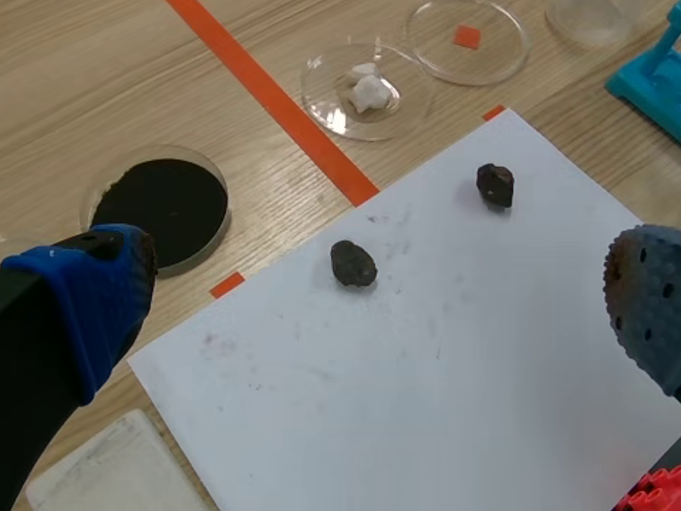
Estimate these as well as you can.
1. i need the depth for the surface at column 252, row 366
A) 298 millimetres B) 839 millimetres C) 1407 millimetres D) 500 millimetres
A
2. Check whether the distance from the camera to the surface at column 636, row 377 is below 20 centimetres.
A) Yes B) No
B
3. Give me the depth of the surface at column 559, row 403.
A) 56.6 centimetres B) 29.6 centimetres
B
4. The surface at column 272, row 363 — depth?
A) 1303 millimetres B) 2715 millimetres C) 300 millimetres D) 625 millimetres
C
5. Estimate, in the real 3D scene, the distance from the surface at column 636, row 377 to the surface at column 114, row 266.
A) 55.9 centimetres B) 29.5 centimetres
B
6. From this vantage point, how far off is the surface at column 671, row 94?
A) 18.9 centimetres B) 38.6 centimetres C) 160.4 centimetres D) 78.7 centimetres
B
